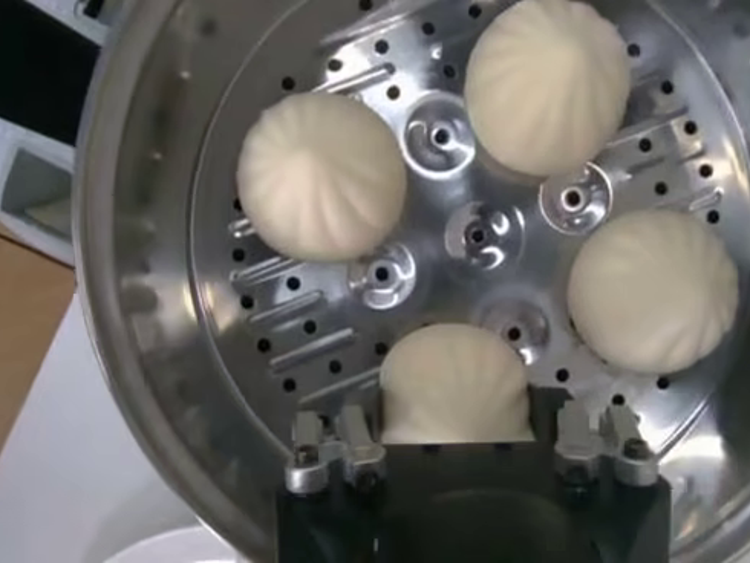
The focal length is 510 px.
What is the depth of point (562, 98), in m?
0.21
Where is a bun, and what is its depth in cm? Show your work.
Pixel: (456, 384)
Edge pixels: (380, 385), (527, 381)
Span in pixels = sqrt((527 - 380)^2 + (385 - 381)^2) = 147 px
True span: about 6.7 cm
Depth = focal length * true span / span in pixels = 510 * 6.7 / 147 = 23.2 cm
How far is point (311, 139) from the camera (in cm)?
20.3
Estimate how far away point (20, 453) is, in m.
0.40
